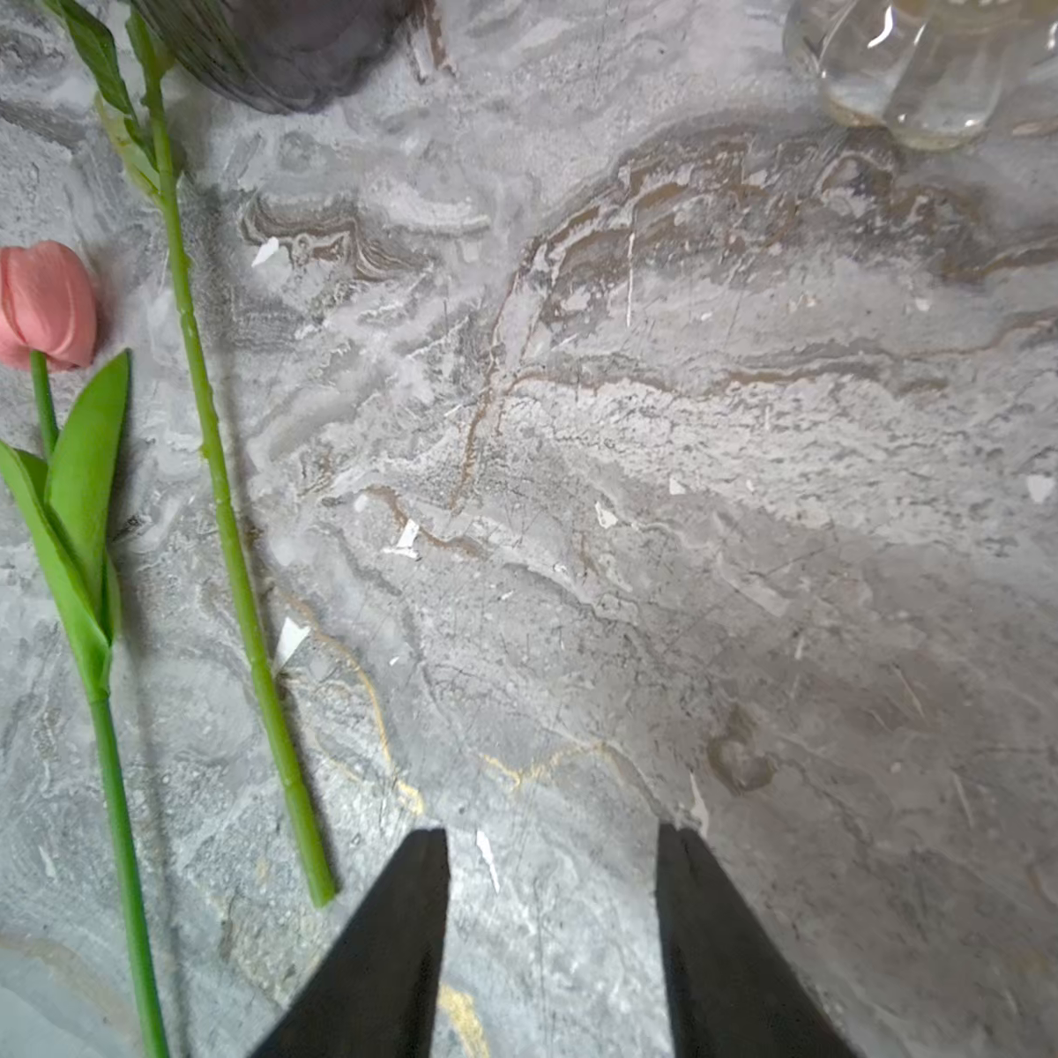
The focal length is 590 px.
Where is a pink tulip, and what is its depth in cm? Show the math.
Position in the image: (34, 302)
Edge pixels: (33, 246), (33, 349)
Span in pixels = 349 − 246 = 103 px
Real span ≈ 3.7 cm
Distance from the camera = focal length × real span ÷ span in pixels = 590 × 3.7 ÷ 103 = 21.2 cm
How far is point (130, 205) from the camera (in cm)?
24.9
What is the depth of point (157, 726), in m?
0.19
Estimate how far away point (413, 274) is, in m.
0.19
